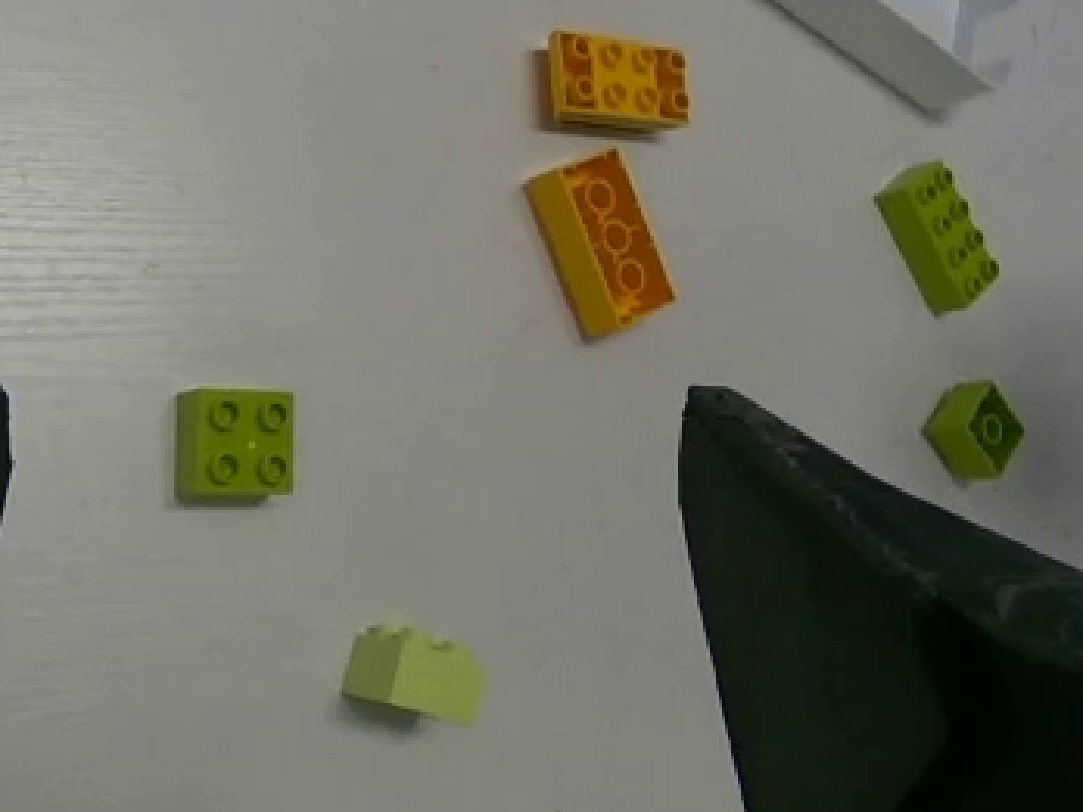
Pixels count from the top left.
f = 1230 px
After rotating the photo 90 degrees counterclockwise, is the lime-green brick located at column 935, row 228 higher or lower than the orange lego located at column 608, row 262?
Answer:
higher
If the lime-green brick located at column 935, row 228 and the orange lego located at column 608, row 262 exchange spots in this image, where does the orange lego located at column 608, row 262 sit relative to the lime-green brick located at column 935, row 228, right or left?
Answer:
right
